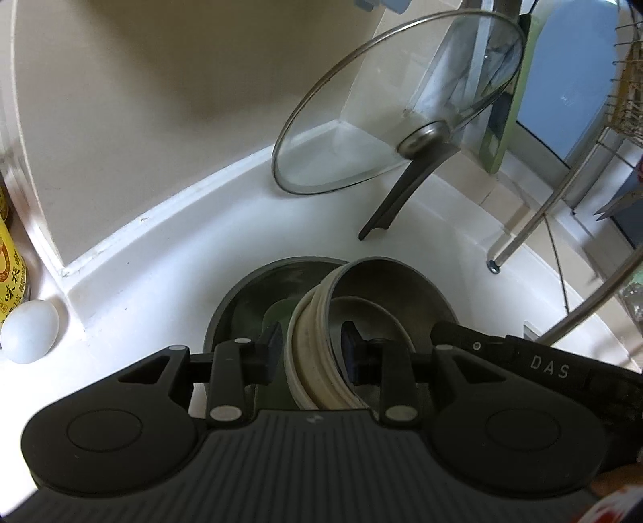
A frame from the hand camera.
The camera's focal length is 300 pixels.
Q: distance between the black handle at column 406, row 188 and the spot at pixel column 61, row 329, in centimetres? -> Roughly 37 centimetres in a straight line.
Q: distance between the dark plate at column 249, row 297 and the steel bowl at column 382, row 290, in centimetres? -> Roughly 11 centimetres in a straight line.
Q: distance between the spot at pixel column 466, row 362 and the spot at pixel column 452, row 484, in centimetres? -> Roughly 5 centimetres in a straight line.
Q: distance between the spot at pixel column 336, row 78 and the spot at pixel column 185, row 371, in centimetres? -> Roughly 41 centimetres in a straight line.
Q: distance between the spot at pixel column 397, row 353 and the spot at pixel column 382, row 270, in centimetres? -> Roughly 10 centimetres in a straight line.
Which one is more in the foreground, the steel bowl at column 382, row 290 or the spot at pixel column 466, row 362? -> The spot at pixel column 466, row 362 is closest.
